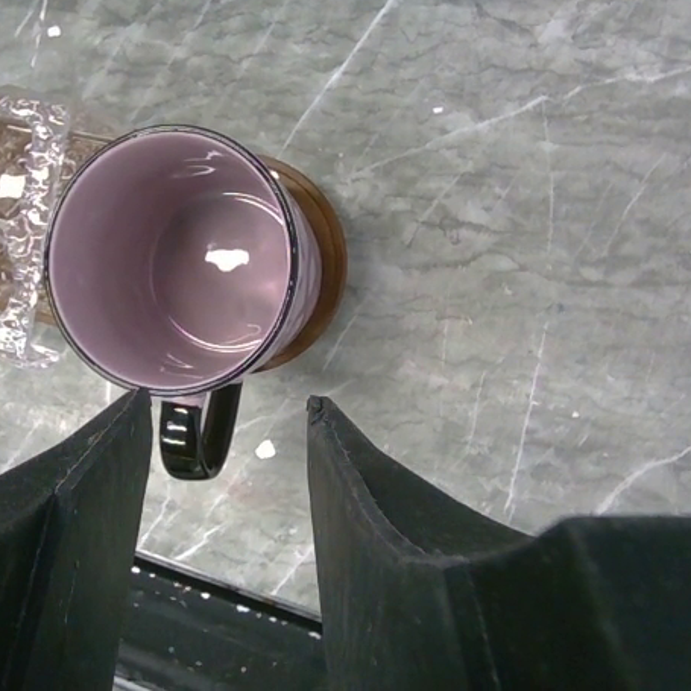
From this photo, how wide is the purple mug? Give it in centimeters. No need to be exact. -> I'd put it at 9cm.
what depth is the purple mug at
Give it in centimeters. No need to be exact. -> About 30cm from the camera.
